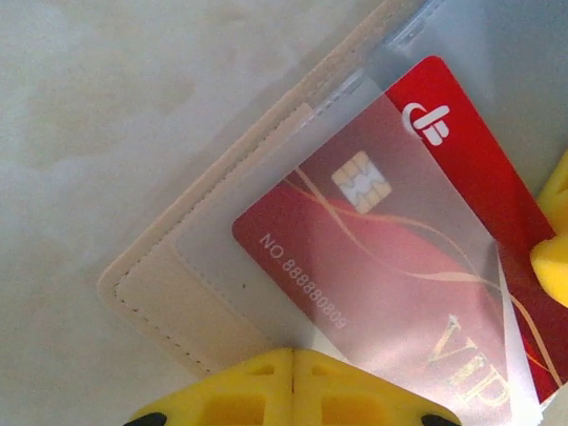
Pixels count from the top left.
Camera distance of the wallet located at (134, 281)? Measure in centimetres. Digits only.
8.6
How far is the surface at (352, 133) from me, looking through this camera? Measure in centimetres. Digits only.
8.3
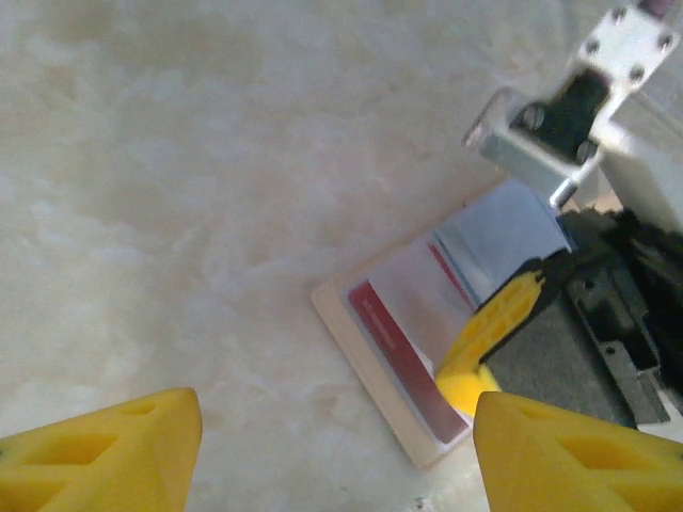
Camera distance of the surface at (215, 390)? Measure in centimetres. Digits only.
19.9
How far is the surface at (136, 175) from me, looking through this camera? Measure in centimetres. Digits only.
21.1
